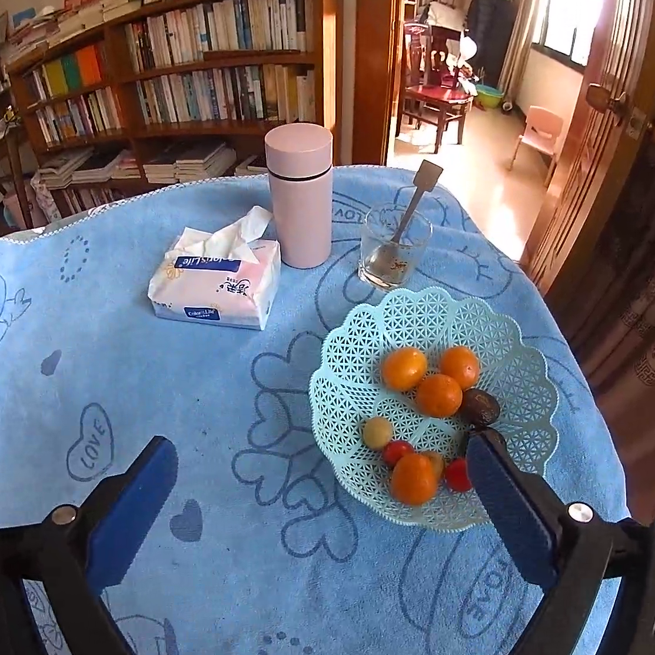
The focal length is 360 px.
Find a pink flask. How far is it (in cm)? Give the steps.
Position in the image: (300, 196)
Edge pixels: (270, 196), (332, 195)
Size in pixels = sqrt((332 - 270)^2 + (196 - 195)^2) = 62 px
Actual size: about 6.2 cm
Depth = focal length * actual size / size in pixels = 360 * 6.2 / 62 = 36.0 cm
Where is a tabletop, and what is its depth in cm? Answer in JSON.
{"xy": [208, 416], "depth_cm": 31.5}
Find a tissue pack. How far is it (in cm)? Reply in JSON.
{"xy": [216, 287], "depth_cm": 33.9}
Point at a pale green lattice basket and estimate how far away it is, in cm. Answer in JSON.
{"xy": [519, 358], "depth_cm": 30.5}
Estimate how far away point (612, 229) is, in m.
0.728
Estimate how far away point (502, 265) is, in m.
0.407
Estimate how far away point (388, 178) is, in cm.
49.2
